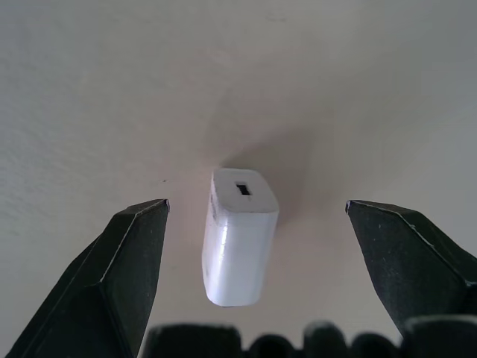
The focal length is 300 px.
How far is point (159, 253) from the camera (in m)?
0.094
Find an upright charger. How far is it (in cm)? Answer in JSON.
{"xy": [238, 235], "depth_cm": 11.2}
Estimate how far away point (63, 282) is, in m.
0.060
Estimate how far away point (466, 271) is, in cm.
6.1
